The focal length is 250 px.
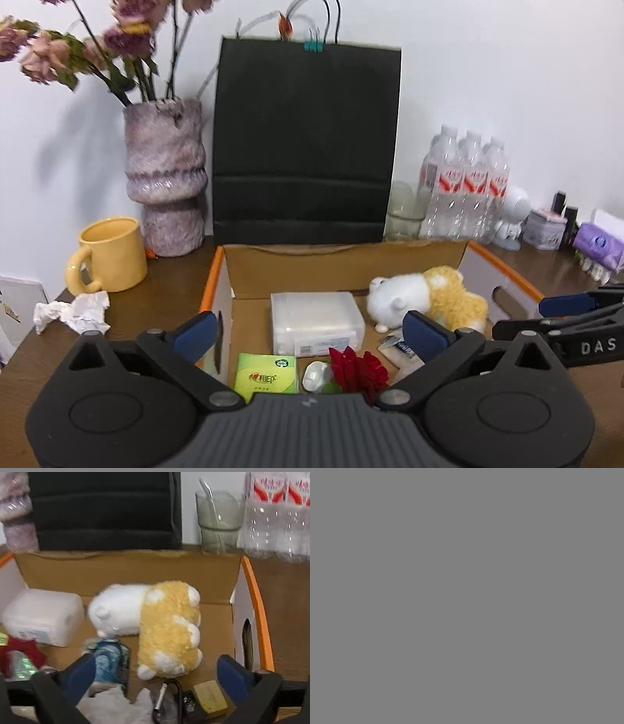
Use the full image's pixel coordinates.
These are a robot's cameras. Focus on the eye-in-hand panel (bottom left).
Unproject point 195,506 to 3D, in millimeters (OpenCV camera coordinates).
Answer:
(76, -172, 454)

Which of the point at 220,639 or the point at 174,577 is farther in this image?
the point at 174,577

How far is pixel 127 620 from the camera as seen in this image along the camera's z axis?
0.258m

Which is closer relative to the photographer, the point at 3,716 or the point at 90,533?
the point at 3,716

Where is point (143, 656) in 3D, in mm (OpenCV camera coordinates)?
(-10, 51, 218)

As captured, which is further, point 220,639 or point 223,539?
point 223,539

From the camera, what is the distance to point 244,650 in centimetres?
22.4

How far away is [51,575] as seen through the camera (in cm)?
34.7

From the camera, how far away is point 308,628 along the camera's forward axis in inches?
10.85

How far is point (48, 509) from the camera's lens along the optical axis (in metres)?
0.398

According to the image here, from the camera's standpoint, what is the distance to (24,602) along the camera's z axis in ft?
0.922

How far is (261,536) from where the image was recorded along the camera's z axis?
0.410 m

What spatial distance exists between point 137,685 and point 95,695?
50 mm

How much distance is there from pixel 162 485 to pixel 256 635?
0.246 metres

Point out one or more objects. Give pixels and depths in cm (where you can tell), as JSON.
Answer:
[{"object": "glass", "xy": [220, 523]}, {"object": "yellow block", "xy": [209, 697], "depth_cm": 20.6}, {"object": "black carabiner", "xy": [167, 697], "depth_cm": 20.2}]

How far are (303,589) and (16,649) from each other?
391 mm

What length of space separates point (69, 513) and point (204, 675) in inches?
13.08

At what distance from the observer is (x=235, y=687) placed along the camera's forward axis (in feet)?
0.345
